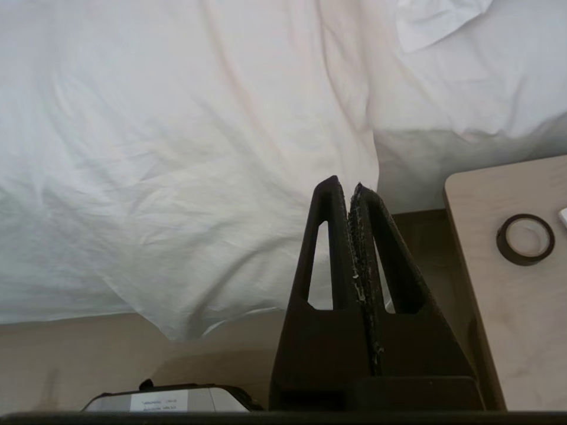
Estimate depth: the pale beige laminate worktop at <537, 330>. (in inches) Answer: 14.4 inches from the camera.
Which is at less depth: the spot at pixel <515, 153> or the spot at pixel <78, 379>? Answer: The spot at pixel <515, 153> is closer to the camera.
What's the depth of the spot at pixel <215, 59> in this frame, in inches? Answer: Maybe 16.2 inches.
Measure the straight-line distance from the pale beige laminate worktop at <537, 330> to the spot at pixel <185, 51>. (in inches) Answer: Straight line: 18.5 inches.
